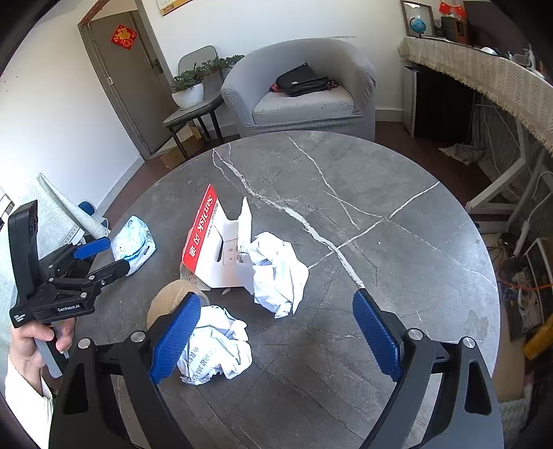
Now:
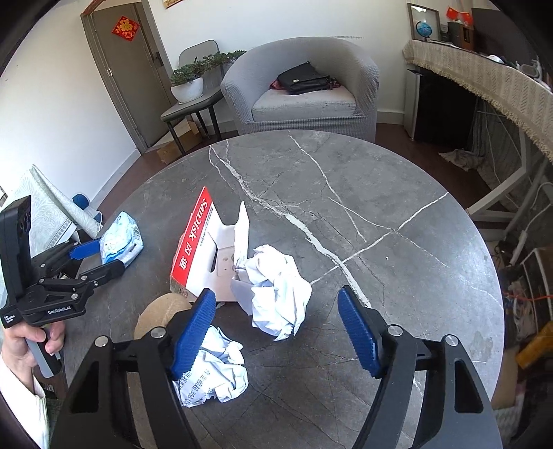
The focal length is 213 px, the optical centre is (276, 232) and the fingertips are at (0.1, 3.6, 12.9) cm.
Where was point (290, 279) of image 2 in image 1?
[287, 259]
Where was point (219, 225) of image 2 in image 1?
[224, 220]
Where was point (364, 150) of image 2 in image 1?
[358, 147]
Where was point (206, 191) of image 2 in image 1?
[212, 188]
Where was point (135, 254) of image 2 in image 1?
[149, 256]
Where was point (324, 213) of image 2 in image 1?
[320, 206]
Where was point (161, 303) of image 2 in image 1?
[172, 288]
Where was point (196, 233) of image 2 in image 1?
[203, 225]
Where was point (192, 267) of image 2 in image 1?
[201, 256]
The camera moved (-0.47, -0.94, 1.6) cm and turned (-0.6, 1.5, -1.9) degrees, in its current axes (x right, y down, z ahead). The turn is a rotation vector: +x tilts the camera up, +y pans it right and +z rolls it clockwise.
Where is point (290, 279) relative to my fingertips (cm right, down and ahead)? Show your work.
In image 1: (287, 259)
Lens distortion: small
Corrected for the turn = (287, 259) rotated by (0.6, -1.5, 1.9) degrees = (281, 257)
Parallax in y = 257 - 279 = -22 px
Pixels from centre = 257 - 232 = 25 px
Depth = (focal length · move down - pixels from centre · move ahead) / parallax = (213 · (-0.94) - 25 · 1.6) / (-22) = (-200.22 - 40) / (-22) = -240.22 / (-22) = 10.9 cm
Right of the camera = (x - centre x) · depth / focal length = (290 - 276) · 10.9 / 213 = 0.7 cm
Down from the camera = (y - centre y) · depth / focal length = (279 - 232) · 10.9 / 213 = 2.4 cm
From the fingertips = (right, down, depth) - fingertips = (0.7, 2.4, 10.9) - (0.1, 3.6, 12.9) = (0.6, -1.2, -2.0) cm
Would the fingertips close on that exact spot? maybe
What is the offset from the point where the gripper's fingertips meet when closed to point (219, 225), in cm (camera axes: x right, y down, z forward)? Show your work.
In image 1: (224, 220)
Lens distortion: small
Corrected for the turn = (224, 220) rotated by (0.6, -1.5, 1.9) degrees = (218, 216)
Parallax in y = 216 - 225 = -9 px, too small to triangulate
Depth ≈ 18.1 cm
Right of the camera = (x - centre x) · depth / focal length = (219 - 276) · 18.1 / 213 = -4.8 cm
Down from the camera = (y - centre y) · depth / focal length = (225 - 232) · 18.1 / 213 = -0.6 cm
From the fingertips = (right, down, depth) - fingertips = (-4.8, -0.6, 18.1) - (0.1, 3.6, 12.9) = (-4.9, -4.2, 5.2) cm
Would the fingertips close on that exact spot? no
